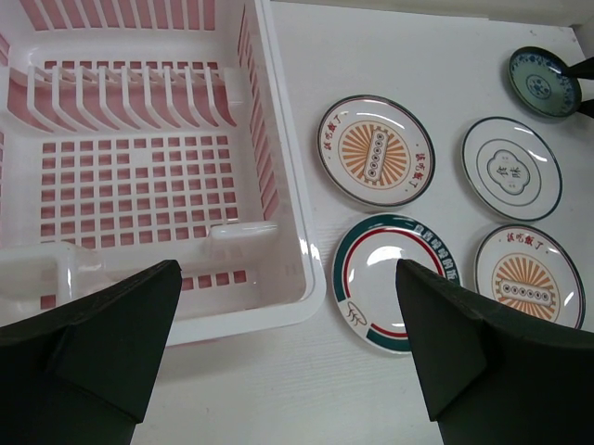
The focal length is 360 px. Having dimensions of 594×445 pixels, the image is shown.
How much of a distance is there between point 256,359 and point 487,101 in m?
0.561

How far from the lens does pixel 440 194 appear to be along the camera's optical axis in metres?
0.537

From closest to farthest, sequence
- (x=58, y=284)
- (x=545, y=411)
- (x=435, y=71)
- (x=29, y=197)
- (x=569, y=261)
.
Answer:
(x=545, y=411) < (x=58, y=284) < (x=29, y=197) < (x=569, y=261) < (x=435, y=71)

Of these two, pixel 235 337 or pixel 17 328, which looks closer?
pixel 17 328

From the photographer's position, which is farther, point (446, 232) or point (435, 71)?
point (435, 71)

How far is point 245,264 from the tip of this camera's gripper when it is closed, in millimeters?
268

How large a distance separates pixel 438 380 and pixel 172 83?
1.529 ft

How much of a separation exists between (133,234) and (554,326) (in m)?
0.413

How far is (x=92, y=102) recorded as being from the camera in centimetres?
42.0

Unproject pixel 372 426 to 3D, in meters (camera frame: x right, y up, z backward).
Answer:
(0.085, -0.232, -0.419)

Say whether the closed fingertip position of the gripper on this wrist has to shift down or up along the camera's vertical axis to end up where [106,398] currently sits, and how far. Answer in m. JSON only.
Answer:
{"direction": "down", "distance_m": 0.029}

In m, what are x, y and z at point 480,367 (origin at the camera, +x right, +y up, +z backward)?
(0.040, -0.031, -0.081)

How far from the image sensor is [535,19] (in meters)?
0.713

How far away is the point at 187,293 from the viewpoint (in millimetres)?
408

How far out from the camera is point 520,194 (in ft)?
1.852

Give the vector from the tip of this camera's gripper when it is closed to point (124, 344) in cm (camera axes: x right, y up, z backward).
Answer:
(-4.5, -1.8, 4.5)

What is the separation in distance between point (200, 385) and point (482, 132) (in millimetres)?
550

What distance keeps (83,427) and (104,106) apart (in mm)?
408

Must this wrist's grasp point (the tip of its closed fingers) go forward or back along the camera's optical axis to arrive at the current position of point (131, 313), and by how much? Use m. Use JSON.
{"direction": "back", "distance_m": 0.040}

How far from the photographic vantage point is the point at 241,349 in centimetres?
41.3

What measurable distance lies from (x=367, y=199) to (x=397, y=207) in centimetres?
4.4

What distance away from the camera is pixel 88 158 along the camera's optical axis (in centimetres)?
42.3

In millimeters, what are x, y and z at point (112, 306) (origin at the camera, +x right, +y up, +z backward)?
(-51, -21, -98)

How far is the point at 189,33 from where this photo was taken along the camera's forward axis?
484mm

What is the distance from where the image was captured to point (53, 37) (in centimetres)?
44.7

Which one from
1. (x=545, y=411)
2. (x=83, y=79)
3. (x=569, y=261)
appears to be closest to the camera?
(x=545, y=411)

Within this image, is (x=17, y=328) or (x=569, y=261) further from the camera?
(x=569, y=261)
